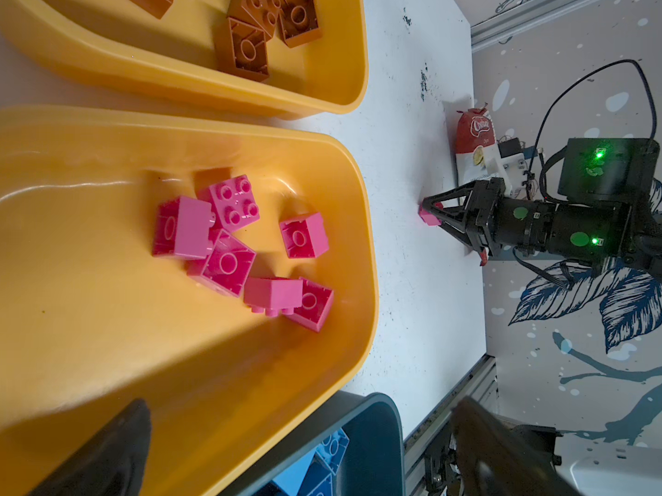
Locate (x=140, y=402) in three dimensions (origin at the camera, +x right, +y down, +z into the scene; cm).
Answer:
(-5.6, 4.2, 8.8)

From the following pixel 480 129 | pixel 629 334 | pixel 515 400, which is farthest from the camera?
pixel 515 400

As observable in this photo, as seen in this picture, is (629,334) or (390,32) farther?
(629,334)

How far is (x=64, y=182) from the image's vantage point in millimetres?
144

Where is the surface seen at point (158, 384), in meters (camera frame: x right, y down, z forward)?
(-0.105, 0.077, 0.183)

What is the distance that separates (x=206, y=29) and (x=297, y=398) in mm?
246

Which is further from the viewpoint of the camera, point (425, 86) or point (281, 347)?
point (425, 86)

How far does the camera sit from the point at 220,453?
16.1 centimetres

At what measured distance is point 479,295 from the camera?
727mm

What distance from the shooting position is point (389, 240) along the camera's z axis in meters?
0.42

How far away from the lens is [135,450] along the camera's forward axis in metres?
0.08

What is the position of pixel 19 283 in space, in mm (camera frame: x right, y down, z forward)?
(-146, 16, 132)

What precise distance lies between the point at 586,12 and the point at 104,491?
0.96 meters

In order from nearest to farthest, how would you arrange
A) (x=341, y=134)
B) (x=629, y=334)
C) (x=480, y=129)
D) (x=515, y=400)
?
(x=341, y=134)
(x=480, y=129)
(x=629, y=334)
(x=515, y=400)

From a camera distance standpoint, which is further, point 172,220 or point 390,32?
point 390,32

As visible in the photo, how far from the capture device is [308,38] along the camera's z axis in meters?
0.27

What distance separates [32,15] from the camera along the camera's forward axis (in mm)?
94

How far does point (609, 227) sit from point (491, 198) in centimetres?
11.1

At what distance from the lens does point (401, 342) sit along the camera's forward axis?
438 mm

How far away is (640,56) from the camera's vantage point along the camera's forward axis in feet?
2.04

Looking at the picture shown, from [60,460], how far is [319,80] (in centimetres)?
30.4

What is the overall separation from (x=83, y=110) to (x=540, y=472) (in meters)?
0.17

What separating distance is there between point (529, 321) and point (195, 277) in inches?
30.60
